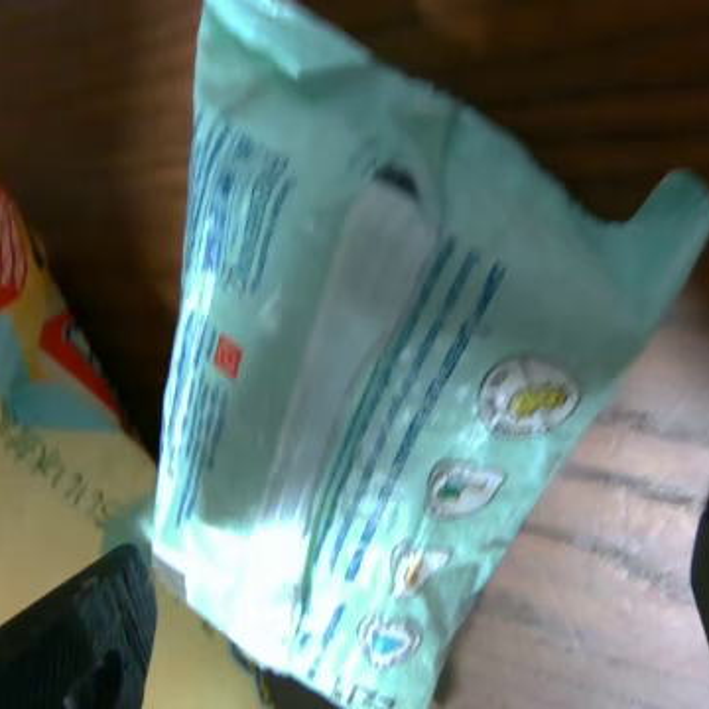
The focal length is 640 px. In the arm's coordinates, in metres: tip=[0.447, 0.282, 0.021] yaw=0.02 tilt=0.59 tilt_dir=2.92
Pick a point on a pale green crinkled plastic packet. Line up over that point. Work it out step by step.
Pale green crinkled plastic packet: at (422, 312)
Spot straight below the gripper: (418, 568)
Offset right in the image ≈ 0.004 m
Offset up in the image ≈ 0.043 m
Image right, in the arm's axes = (cos(yaw), sin(yaw)) = (cos(0.02), sin(0.02)) = (1.000, 0.020)
Image up, in the arm's axes = (-sin(yaw), cos(yaw)) = (-0.020, 1.000)
Move = offset right * image right + offset up * image up = 0.004 * (1.000, 0.020) + 0.043 * (-0.020, 1.000) = (0.003, 0.043) m
Target = tip + move = (0.447, 0.282) + (0.003, 0.043) = (0.450, 0.325) m
Distance to move = sqrt(0.003^2 + 0.043^2) = 0.043 m
Lined up already (within 0.02 m)? 0.043 >= 0.02, so no
